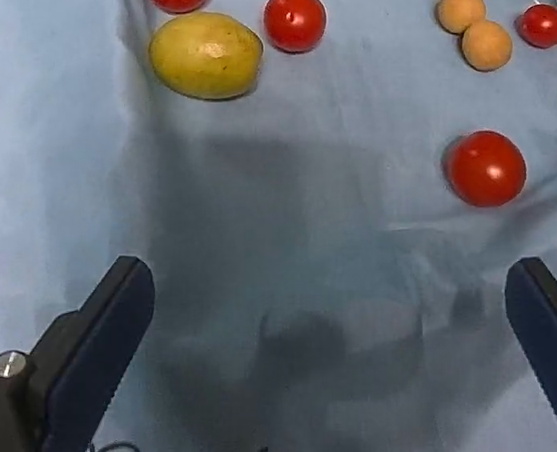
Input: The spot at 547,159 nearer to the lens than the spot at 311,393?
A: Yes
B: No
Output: B
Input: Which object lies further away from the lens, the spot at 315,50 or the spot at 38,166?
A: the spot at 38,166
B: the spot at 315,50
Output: B
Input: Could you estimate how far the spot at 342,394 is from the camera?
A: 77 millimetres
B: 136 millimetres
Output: B
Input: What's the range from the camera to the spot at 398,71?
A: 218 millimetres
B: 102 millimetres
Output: A
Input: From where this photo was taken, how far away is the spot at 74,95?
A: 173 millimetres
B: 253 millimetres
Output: A
